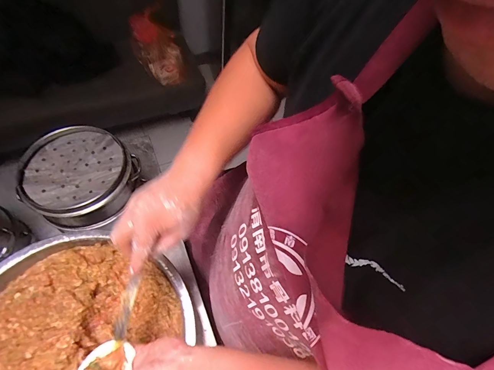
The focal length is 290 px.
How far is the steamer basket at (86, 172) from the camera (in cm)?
57.2
